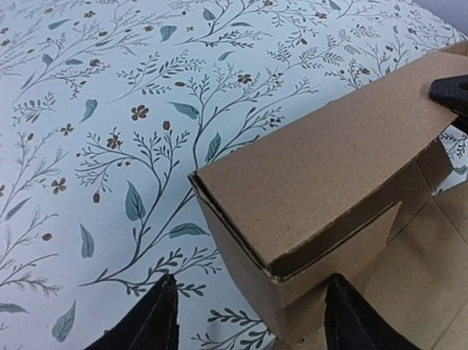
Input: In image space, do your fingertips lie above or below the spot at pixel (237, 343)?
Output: above
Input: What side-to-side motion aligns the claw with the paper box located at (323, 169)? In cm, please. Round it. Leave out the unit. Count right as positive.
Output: 2
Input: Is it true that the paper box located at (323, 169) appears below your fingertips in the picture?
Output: no
